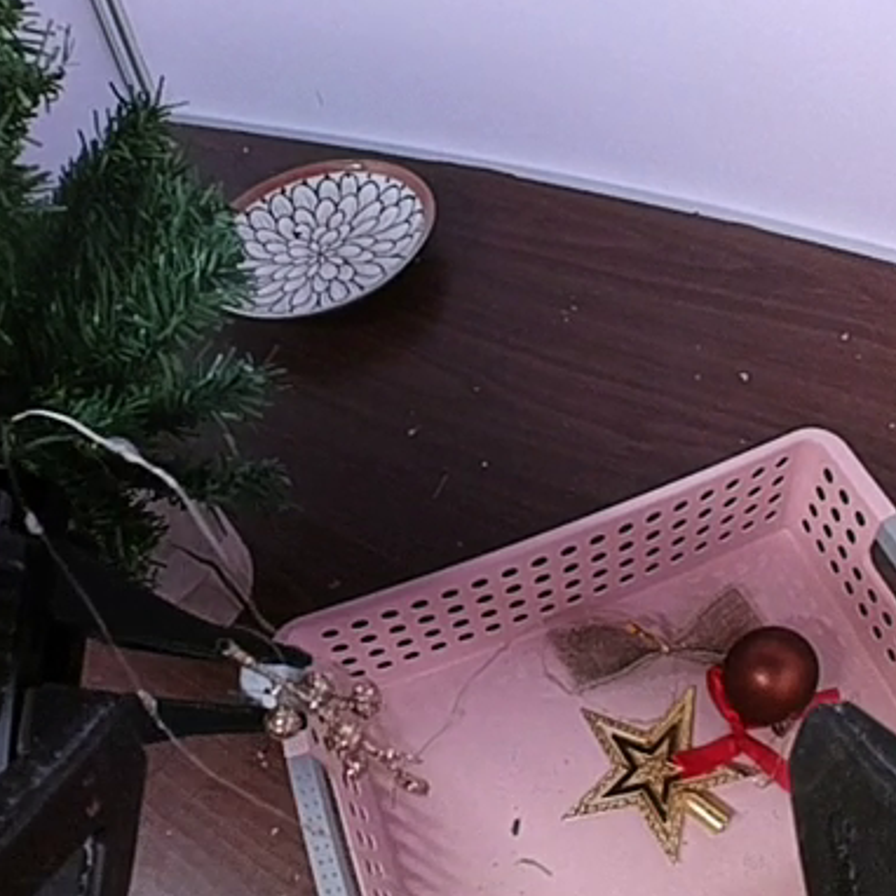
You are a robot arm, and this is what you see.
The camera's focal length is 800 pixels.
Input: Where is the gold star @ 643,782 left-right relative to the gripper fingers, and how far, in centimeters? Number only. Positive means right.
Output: 8.9
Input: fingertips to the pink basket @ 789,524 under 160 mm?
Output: No
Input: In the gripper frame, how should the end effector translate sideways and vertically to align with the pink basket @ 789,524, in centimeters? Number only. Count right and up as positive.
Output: [18.7, -17.4]
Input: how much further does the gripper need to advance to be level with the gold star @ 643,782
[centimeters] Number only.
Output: 16.1
